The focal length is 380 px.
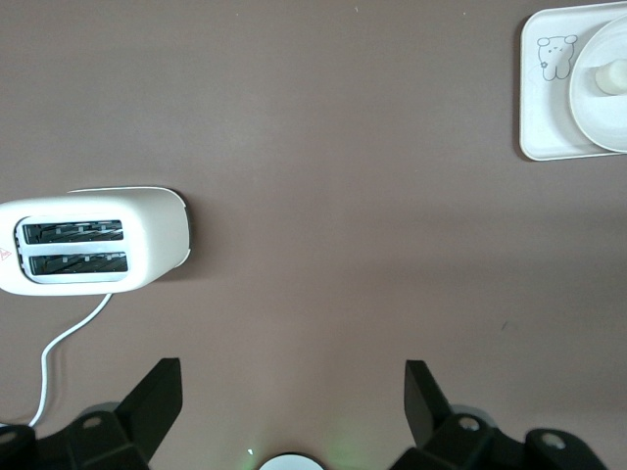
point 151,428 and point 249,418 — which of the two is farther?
point 249,418

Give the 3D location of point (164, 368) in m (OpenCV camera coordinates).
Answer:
(-0.057, 0.049, 0.142)

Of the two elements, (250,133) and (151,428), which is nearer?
(151,428)

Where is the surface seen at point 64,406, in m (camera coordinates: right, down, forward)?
(-0.467, 0.311, 0.697)

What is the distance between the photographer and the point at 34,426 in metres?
0.702

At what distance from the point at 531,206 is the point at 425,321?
0.854 ft

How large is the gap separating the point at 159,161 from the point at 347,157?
1.000 ft

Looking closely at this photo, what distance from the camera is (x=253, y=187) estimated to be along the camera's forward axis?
620 mm

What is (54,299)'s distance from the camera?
2.160ft

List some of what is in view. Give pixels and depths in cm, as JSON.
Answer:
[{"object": "bun", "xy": [608, 75], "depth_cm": 57.2}, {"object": "plate", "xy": [601, 121], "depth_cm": 59.3}]

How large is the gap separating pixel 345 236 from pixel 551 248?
1.140 feet

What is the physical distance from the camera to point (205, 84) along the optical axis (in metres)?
0.592

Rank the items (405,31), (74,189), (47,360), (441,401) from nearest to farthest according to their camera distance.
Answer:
(441,401), (405,31), (74,189), (47,360)

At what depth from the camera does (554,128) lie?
59.5 centimetres

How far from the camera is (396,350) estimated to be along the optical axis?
2.199ft

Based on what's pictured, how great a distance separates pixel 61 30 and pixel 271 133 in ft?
1.170

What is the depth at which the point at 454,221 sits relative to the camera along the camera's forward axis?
24.72 inches

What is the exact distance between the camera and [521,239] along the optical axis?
63.2cm
